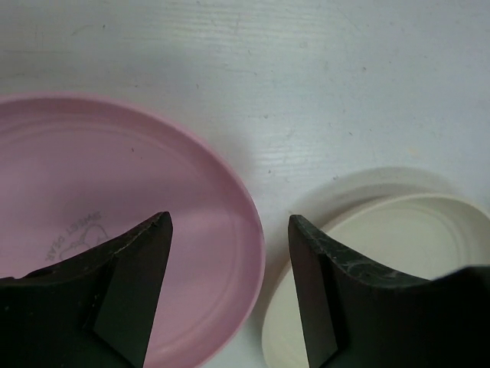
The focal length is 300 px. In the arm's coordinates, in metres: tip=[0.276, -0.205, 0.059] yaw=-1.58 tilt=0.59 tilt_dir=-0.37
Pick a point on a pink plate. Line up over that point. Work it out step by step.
Pink plate: pixel (92, 198)
Going straight down, the gripper lands at: (216, 194)
Offset right in the image ≈ -0.072 m
Offset up in the image ≈ 0.000 m
Image right, in the arm's axes = (cos(yaw), sin(yaw)) = (cos(-1.58), sin(-1.58)) = (-0.009, -1.000)
Image up, in the arm's axes = (-sin(yaw), cos(yaw)) = (1.000, -0.009)
Move = offset right · image right + offset up · image up = -0.072 · (-0.009, -1.000) + 0.000 · (1.000, -0.009) = (0.001, 0.072) m
Goal = tip + move = (0.276, -0.205) + (0.001, 0.072) = (0.277, -0.133) m
Distance to move = √(0.001² + 0.072²) = 0.072 m
Lined up before the move (within 0.02 m)? 0.072 ≥ 0.02, so no
